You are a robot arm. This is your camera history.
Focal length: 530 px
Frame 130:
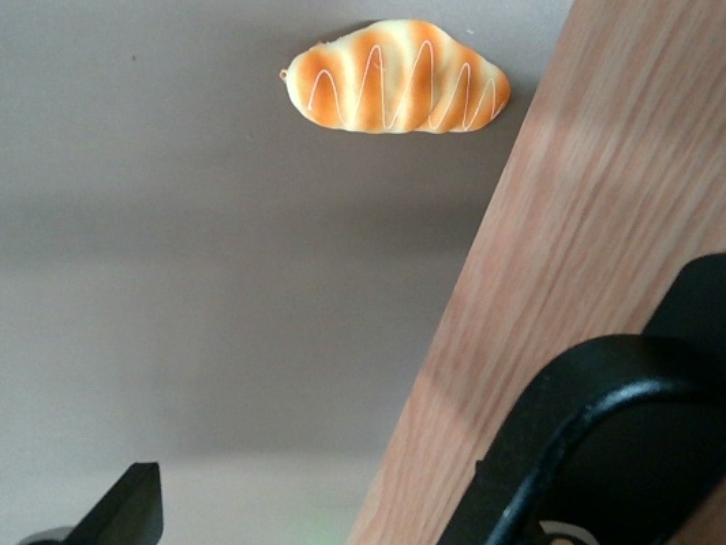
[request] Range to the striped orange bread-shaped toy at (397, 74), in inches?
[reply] 11.2 inches
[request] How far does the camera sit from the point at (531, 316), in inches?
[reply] 5.7 inches
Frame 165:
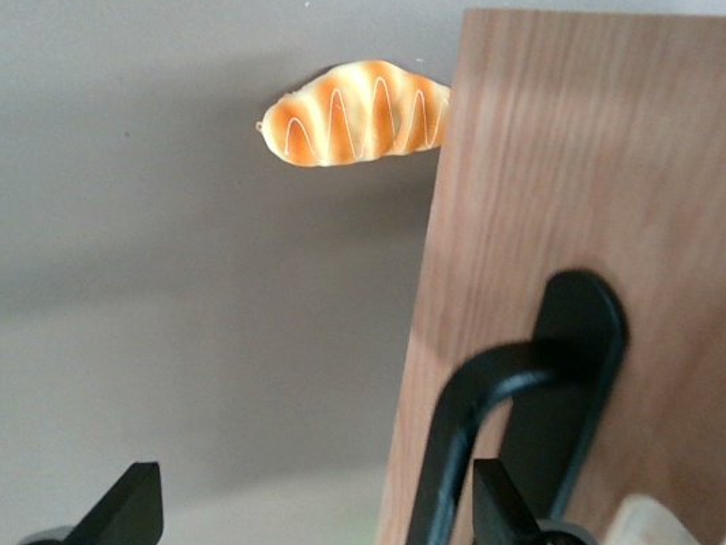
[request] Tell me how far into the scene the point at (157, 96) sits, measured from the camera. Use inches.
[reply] 12.5 inches
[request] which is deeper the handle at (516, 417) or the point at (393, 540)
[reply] the point at (393, 540)
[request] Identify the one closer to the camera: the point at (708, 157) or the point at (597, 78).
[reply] the point at (708, 157)
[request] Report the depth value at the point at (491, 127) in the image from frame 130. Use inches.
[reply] 13.9 inches
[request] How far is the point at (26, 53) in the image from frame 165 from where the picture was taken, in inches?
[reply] 11.4 inches
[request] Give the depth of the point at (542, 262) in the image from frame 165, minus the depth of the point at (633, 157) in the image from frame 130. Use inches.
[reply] 1.2 inches
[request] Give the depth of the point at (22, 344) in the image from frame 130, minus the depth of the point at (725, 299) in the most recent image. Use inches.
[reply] 9.8 inches
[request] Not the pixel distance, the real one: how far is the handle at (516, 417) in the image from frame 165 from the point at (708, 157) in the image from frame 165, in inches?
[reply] 3.3 inches
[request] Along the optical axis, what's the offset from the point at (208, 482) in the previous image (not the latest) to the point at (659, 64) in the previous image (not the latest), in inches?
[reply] -13.6 inches
